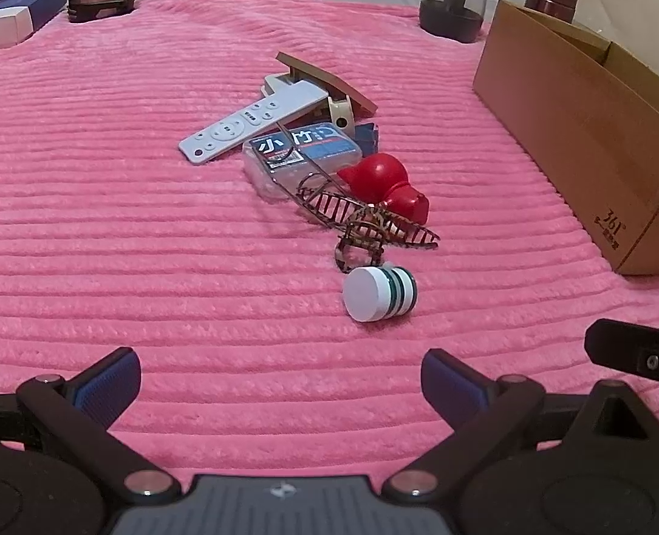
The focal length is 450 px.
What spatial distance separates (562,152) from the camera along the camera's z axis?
38.2cm

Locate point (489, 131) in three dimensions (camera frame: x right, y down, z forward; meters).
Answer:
(0.181, -0.148, 0.469)

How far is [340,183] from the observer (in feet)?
1.170

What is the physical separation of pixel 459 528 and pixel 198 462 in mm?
167

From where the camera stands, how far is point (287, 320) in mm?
258

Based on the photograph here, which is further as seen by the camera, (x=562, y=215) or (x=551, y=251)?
(x=562, y=215)

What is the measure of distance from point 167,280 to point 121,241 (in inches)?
2.03

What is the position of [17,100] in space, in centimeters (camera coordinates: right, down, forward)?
(-35.4, -19.0, 40.5)

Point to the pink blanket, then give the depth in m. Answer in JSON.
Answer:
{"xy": [51, 234], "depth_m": 0.275}

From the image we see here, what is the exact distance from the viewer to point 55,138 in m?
0.361

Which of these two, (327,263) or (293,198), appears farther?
(293,198)

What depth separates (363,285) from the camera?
0.253 metres

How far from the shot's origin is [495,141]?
453 mm

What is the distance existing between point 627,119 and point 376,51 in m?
0.399

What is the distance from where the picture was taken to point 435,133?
44.9 cm

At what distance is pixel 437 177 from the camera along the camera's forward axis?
15.36 inches

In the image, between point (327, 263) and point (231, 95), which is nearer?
point (327, 263)

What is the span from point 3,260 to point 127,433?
16.1cm
